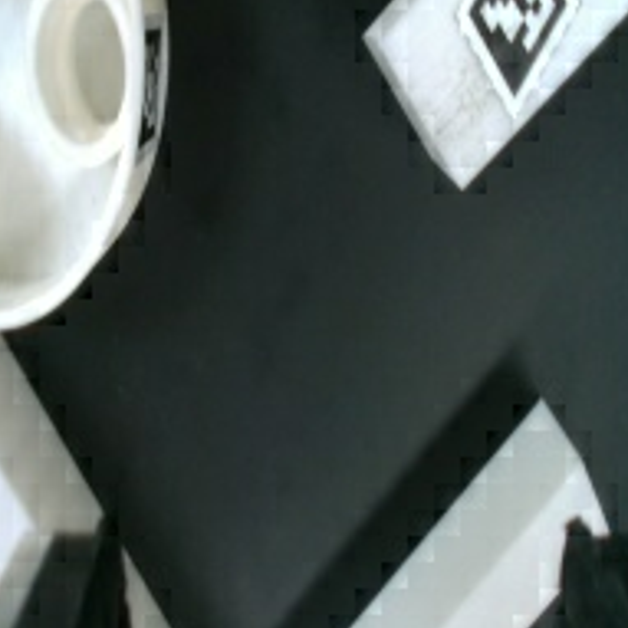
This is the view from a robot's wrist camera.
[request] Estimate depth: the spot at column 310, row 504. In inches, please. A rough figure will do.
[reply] approximately 8 in
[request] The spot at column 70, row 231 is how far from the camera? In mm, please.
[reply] approximately 177 mm
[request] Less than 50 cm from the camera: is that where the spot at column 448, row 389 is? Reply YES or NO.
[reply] YES
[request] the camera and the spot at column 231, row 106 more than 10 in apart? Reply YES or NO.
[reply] NO
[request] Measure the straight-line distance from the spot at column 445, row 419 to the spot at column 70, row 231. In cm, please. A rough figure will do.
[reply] approximately 14 cm
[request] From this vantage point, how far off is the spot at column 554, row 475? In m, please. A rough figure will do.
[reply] approximately 0.19 m
